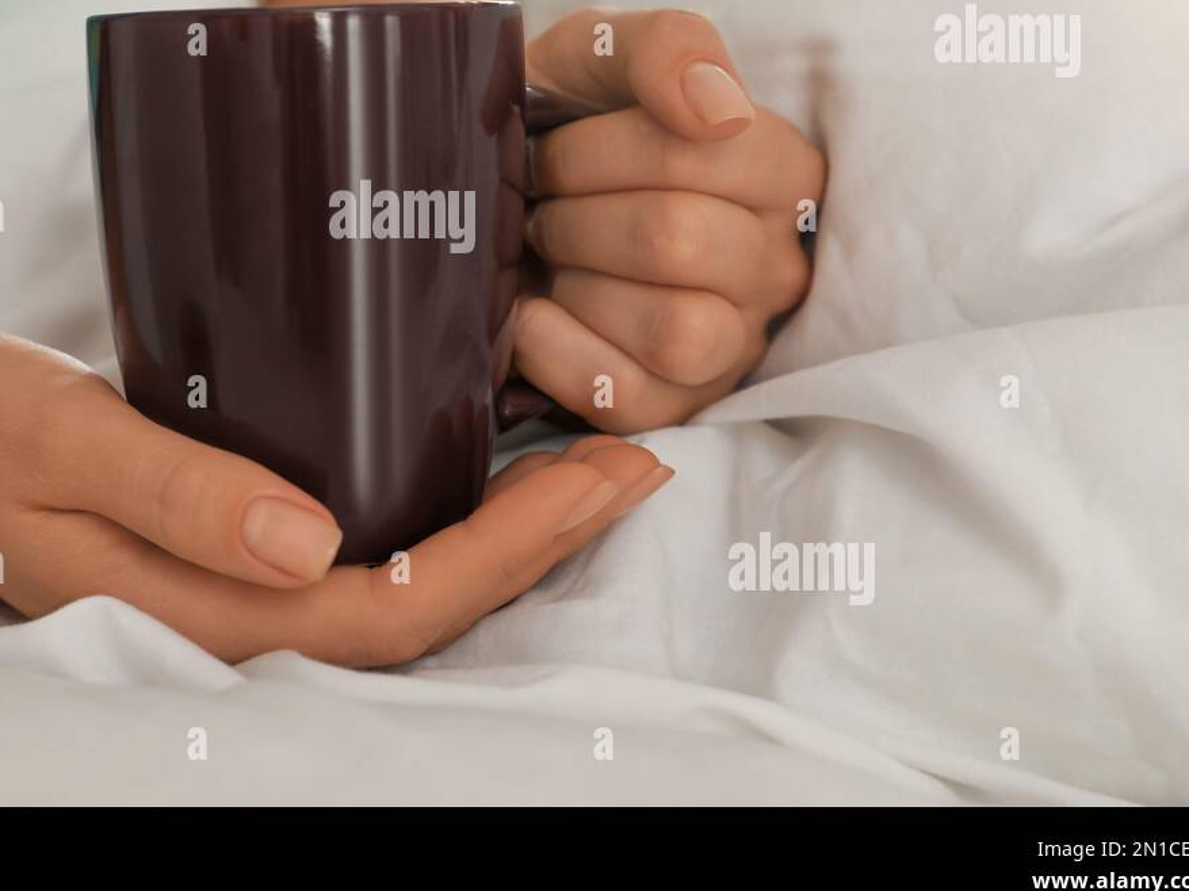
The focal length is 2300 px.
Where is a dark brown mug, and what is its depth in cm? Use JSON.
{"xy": [325, 244], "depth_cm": 44.5}
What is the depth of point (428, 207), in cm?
45.2
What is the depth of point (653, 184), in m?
0.503
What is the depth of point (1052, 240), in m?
0.478
